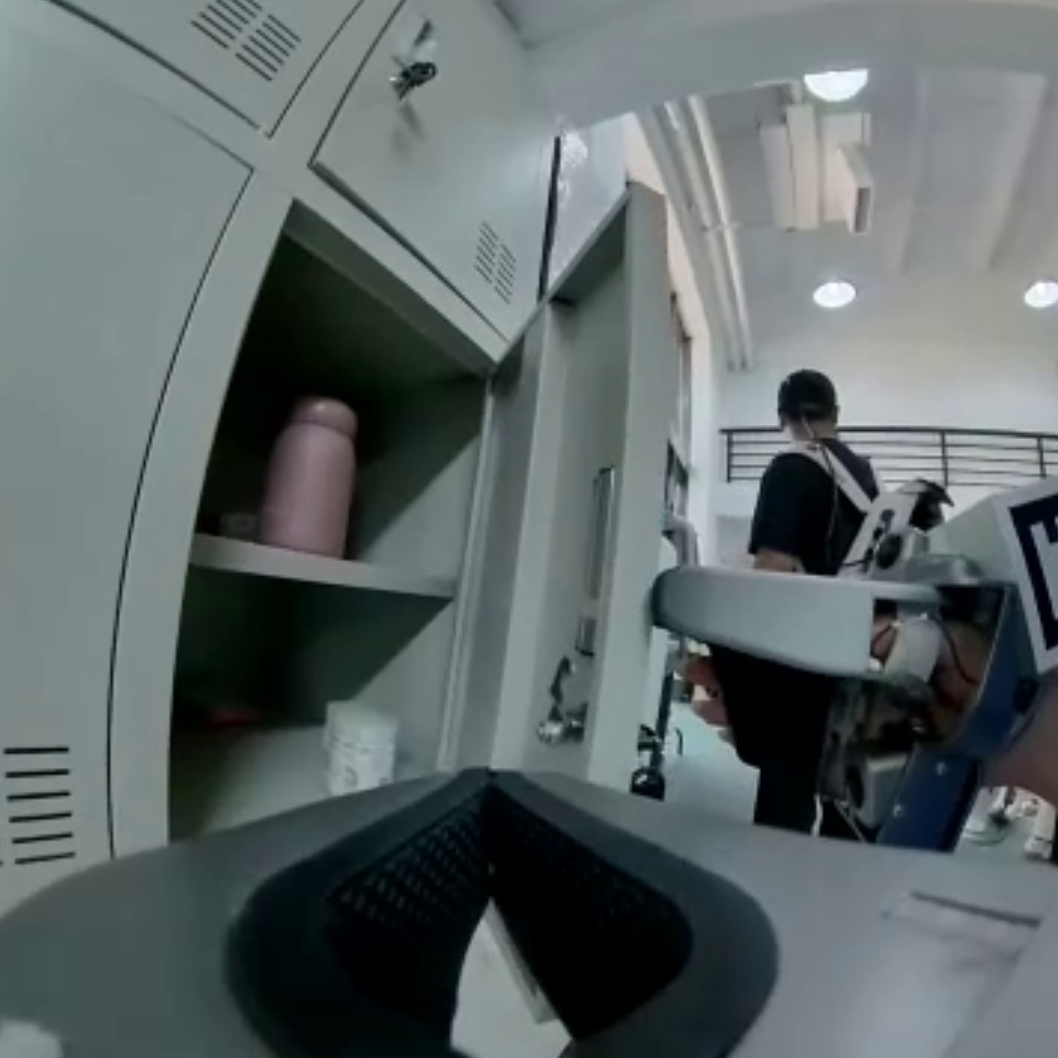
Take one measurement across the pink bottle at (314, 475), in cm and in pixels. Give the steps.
Physical size ≈ 7.0 cm
Opposite edges: (269, 468), (352, 481)
Size in pixels = sqrt((352 - 269)^2 + (481 - 468)^2) = 84 px
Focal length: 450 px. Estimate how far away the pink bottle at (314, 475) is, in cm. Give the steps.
Depth = focal length * physical size / size in pixels = 450 * 7.0 / 84 = 37.5 cm
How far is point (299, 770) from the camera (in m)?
0.397
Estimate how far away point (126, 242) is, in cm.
15.1
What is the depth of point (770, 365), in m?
5.313
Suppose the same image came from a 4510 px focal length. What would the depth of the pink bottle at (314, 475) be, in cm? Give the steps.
Depth = focal length * physical size / size in pixels = 4510 * 7.0 / 84 = 375.8 cm
